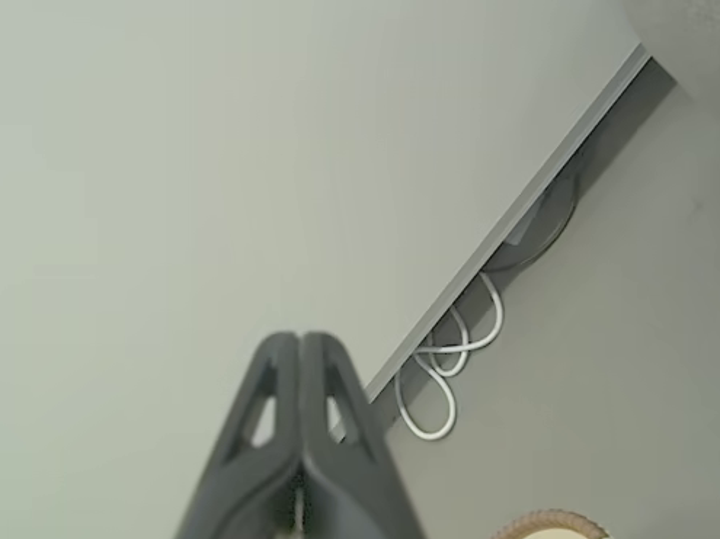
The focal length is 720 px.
From this vantage point, how far off is the spot at pixel <489, 443>? Round it.
76 cm
how far is it the spot at pixel <489, 443> to the spot at pixel <709, 413>
Round it.
24 cm
what is distance between the spot at pixel <133, 381> and the spot at pixel <56, 153>
Round it.
27 cm
I'd like the distance from the camera to the spot at pixel <133, 381>. Round it.
77 cm
